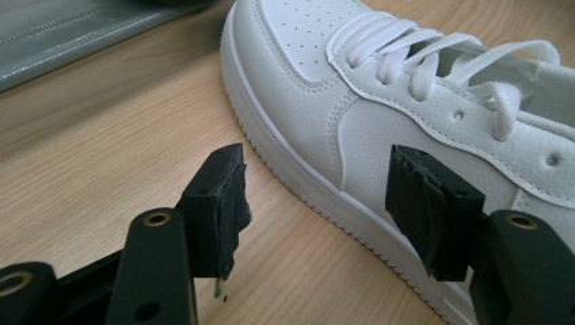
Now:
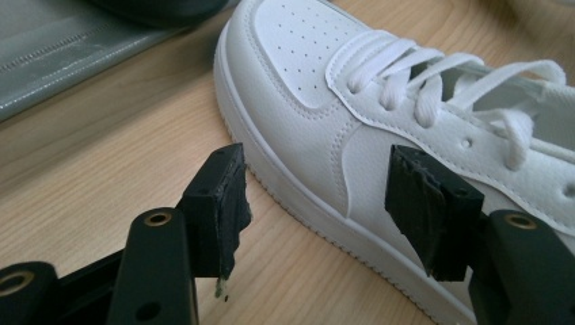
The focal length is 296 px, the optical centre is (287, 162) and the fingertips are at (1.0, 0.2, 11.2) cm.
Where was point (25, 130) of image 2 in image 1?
[38, 95]
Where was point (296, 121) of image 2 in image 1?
[296, 94]
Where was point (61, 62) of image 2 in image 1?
[74, 33]
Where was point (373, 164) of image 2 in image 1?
[368, 137]
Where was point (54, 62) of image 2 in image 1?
[68, 33]
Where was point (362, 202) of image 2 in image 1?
[356, 173]
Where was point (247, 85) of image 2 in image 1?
[252, 60]
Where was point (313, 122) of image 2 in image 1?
[313, 95]
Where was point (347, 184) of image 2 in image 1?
[342, 156]
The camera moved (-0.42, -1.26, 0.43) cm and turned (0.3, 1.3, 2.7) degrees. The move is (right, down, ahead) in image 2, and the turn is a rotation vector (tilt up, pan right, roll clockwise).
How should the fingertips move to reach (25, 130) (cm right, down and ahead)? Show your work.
Same point in image 1: (38, 95)
Lens distortion: small
Without the rotation = (38, 95) rotated by (-0.3, -1.3, -2.7) degrees = (24, 107)
Disparity in y = 107 − 130 = -23 px
Pixels from centre = 107 − 162 = -55 px
Depth = (focal length × move down − pixels from centre × move ahead) ÷ disparity = (296 × (-1.26) − (-55) × 0.43) ÷ (-23) = (-372.96 − (-23.65)) ÷ (-23) = -349.31 ÷ (-23) = 15.2 cm
Right of the camera ≈ -13.7 cm
Down from the camera ≈ -1.7 cm
From the fingertips = (right, down, depth) − fingertips = (-13.7, -1.7, 15.2) − (1.0, 0.2, 11.2) = (-14.7, -1.9, 4.0) cm
If I closed now, would that point be between the fingertips? no
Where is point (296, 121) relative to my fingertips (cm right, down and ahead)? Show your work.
Same point in image 1: (296, 94)
Lens distortion: small
Without the rotation = (296, 94) rotated by (-0.3, -1.3, -2.7) degrees = (286, 95)
Disparity in y = 95 − 121 = -26 px
Pixels from centre = 95 − 162 = -67 px
Depth = (focal length × move down − pixels from centre × move ahead) ÷ disparity = (296 × (-1.26) − (-67) × 0.43) ÷ (-26) = (-372.96 − (-28.81)) ÷ (-26) = -344.15 ÷ (-26) = 13.2 cm
Right of the camera = (x − centre x) × depth ÷ focal length = (296 − 287) × 13.2 ÷ 296 = 0.4 cm
Down from the camera = (y − centre y) × depth ÷ focal length = (121 − 162) × 13.2 ÷ 296 = -1.8 cm
From the fingertips = (right, down, depth) − fingertips = (0.4, -1.8, 13.2) − (1.0, 0.2, 11.2) = (-0.6, -2.0, 2.0) cm
If I closed now, would that point be between the fingertips? no
